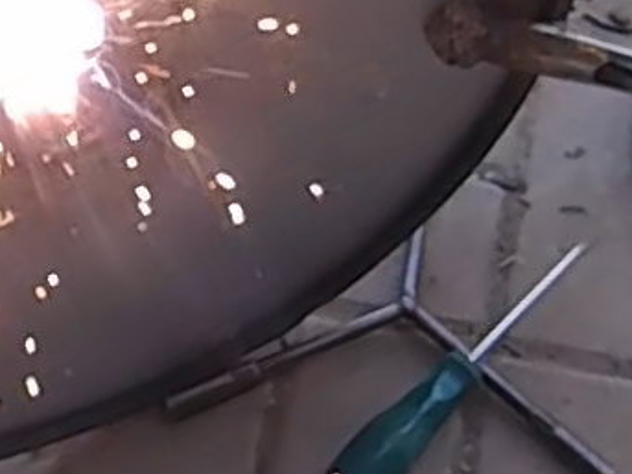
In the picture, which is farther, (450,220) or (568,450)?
(450,220)

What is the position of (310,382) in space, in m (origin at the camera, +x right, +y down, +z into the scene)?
(-0.003, 0.075, 0.579)

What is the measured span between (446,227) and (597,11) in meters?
0.17

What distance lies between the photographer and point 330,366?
58.2cm

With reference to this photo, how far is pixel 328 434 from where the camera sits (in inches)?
22.27

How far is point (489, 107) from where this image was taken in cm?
51.5

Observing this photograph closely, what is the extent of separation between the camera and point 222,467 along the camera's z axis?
56.3 centimetres

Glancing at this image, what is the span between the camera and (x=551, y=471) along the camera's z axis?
22.00 inches

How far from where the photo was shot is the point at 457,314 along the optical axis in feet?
1.97

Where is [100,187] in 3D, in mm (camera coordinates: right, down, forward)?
(-91, -21, 478)

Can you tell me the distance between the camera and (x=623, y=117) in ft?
2.13

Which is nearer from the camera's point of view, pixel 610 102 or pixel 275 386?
pixel 275 386

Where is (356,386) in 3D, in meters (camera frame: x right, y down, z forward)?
(0.021, 0.076, 0.576)

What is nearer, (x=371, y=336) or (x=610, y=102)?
(x=371, y=336)

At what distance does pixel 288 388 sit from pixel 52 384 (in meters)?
0.12

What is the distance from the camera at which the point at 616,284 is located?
60.5 centimetres

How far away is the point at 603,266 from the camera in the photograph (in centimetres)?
61.0

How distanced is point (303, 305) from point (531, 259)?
130 mm

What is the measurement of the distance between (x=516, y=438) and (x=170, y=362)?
0.18m

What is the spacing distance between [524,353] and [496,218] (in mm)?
80

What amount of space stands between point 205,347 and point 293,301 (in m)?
0.05
